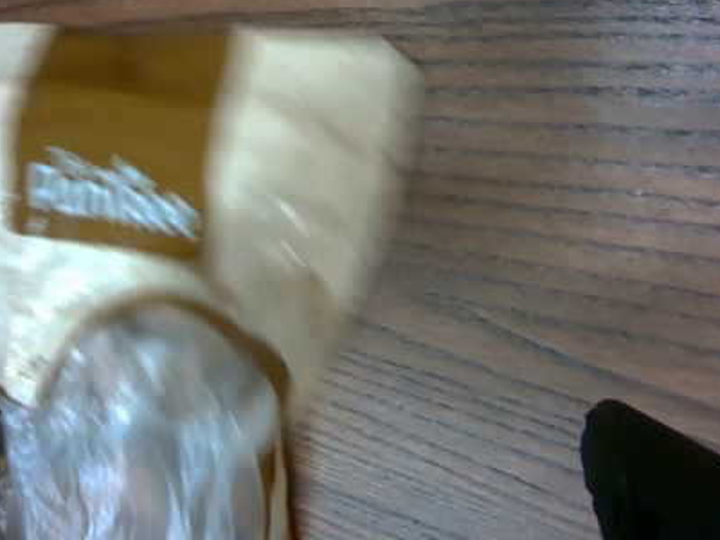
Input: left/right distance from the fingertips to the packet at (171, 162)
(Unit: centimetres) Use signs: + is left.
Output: 3.7
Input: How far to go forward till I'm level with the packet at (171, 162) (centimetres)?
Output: 8.2
